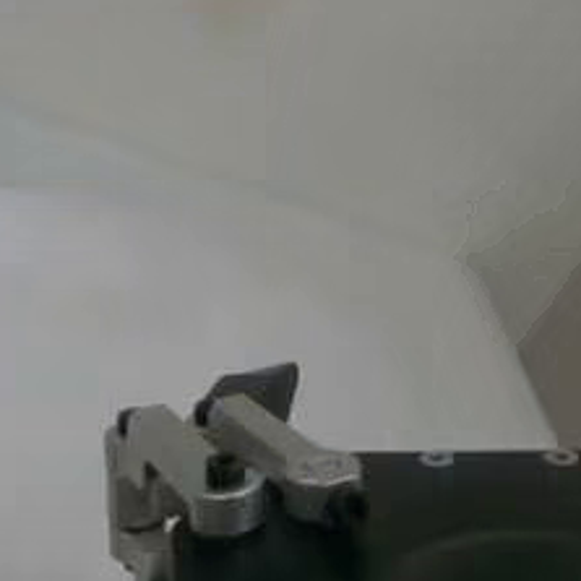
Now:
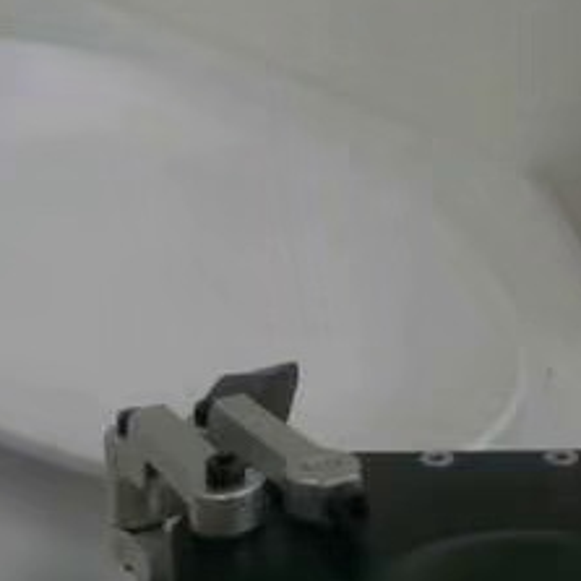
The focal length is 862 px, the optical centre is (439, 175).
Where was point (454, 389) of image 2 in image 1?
hidden
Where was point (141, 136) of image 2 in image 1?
[53, 271]
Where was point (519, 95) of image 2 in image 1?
[447, 188]
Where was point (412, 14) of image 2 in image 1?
[337, 117]
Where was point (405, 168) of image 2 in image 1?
[330, 272]
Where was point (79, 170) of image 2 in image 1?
out of view
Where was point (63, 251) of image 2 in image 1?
out of view
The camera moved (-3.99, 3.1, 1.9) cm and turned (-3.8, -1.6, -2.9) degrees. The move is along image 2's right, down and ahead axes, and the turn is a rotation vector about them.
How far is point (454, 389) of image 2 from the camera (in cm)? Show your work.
Match in image 1: hidden, so can't triangulate
Estimated depth ~ 34.7 cm
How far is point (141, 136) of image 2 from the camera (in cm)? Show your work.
Match in image 1: (53, 271)
Lens distortion: small
Corrected for the turn = (53, 271) rotated by (3.8, 1.6, 2.9) degrees = (80, 194)
Shift in x = 80 - 141 = -61 px
Pixels from centre = 80 - 439 = -359 px
Depth = (focal length * move right - pixels from centre * move ahead) / shift = (862 * (-3.99) - (-359) * 1.9) / (-61) = (-3439.38 - (-682.1)) / (-61) = -2757.28 / (-61) = 45.2 cm
